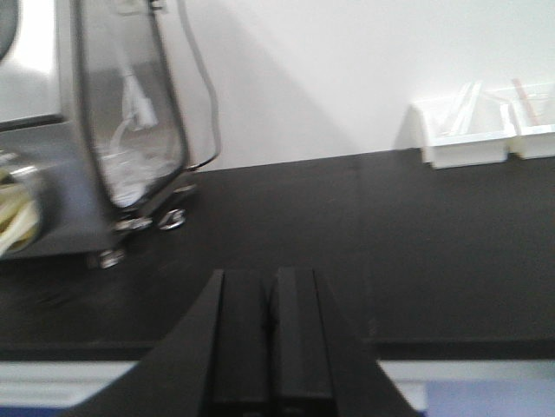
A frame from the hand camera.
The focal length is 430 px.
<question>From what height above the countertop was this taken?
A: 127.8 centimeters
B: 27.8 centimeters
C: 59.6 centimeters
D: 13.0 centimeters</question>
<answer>B</answer>
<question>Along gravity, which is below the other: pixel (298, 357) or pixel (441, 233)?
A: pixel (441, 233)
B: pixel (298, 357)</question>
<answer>A</answer>
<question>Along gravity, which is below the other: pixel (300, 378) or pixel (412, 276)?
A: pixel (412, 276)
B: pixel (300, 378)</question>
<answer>A</answer>
